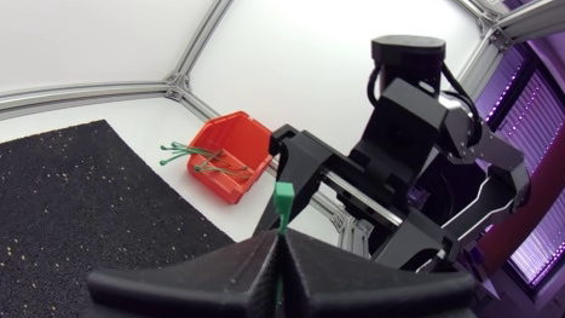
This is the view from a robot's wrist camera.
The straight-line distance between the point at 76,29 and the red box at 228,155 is 498 mm.
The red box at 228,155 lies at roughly 724 mm from the camera.
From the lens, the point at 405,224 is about 163 mm away.
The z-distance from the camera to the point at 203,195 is 542 mm.
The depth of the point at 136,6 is 505 mm.
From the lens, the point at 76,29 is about 399 mm away.
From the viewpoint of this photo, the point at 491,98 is 2059 mm away.
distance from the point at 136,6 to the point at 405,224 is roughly 676 mm
